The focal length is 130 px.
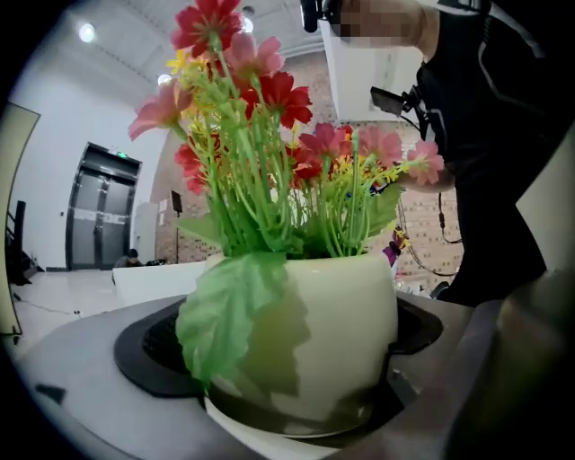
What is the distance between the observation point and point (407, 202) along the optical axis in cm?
133.0
